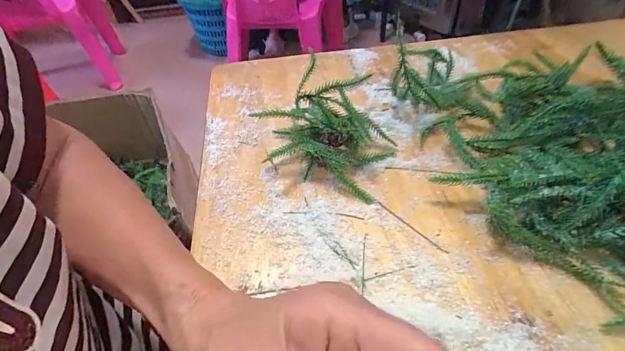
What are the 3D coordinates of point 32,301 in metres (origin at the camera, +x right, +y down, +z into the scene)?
(-0.145, 0.065, 0.184)

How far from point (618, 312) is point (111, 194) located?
1.213 feet

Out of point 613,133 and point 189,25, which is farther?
point 189,25

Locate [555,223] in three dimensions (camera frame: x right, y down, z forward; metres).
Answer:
(0.195, 0.039, 0.284)

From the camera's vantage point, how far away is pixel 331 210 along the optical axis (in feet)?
1.08

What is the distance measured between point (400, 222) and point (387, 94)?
0.684 ft

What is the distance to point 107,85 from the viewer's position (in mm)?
1670

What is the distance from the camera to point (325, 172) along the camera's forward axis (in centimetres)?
36.4

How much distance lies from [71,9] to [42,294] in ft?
6.68

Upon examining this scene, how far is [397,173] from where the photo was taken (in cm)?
35.9

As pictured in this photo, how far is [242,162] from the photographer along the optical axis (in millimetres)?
380

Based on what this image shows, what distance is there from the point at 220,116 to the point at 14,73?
8.91 inches

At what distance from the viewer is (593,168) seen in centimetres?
29.5

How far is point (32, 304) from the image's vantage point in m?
0.18

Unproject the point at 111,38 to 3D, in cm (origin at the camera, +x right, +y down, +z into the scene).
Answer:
(-110.3, -74.9, 194.0)

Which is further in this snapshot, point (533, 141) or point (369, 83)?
point (369, 83)

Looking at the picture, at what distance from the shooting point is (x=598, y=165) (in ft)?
0.97

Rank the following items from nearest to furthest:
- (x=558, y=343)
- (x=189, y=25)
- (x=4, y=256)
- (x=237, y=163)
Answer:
(x=4, y=256), (x=558, y=343), (x=237, y=163), (x=189, y=25)

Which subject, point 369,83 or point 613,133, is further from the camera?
point 369,83

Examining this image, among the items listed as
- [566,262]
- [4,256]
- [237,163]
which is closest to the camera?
[4,256]

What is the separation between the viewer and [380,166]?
36.3cm

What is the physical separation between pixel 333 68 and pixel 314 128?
0.637ft

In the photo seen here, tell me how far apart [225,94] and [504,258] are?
1.230 ft
